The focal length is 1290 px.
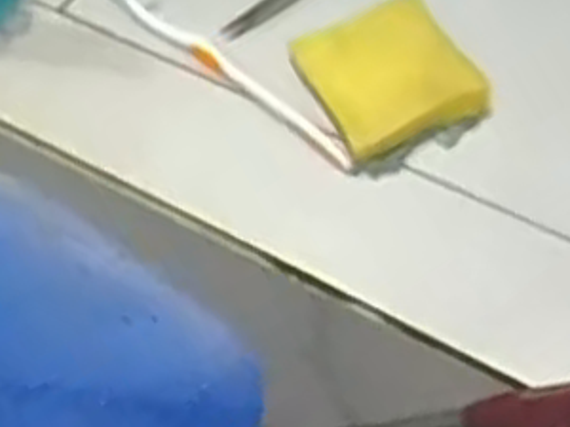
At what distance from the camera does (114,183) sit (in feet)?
2.003

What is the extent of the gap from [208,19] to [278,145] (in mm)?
87

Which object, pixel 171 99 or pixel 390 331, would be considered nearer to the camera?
pixel 390 331

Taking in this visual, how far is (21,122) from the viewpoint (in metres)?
0.639

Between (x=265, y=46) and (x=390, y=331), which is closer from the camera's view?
(x=390, y=331)

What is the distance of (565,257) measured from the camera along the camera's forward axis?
22.98 inches

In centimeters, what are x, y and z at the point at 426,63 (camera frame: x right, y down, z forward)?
(6.7, -7.1, 60.4)

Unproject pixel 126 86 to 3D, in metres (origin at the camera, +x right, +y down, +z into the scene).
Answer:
(-0.078, -0.063, 0.643)

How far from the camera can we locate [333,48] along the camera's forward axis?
0.609 metres

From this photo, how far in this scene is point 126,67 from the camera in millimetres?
646

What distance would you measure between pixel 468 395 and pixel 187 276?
0.482ft

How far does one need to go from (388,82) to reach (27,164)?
0.179 m

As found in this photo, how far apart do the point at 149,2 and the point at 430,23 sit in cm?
14.6

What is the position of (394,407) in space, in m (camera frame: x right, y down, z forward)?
(0.051, 0.091, 0.598)

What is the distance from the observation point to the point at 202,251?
60.5 centimetres

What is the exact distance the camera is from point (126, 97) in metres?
0.640

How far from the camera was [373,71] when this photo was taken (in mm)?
599

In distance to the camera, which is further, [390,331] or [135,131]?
[135,131]

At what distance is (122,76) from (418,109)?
0.153 meters

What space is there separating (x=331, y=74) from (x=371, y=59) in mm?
20

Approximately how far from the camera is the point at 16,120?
0.639 meters
